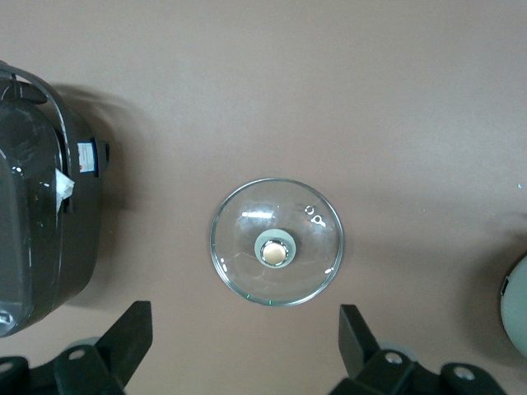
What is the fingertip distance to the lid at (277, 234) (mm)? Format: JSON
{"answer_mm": 378}
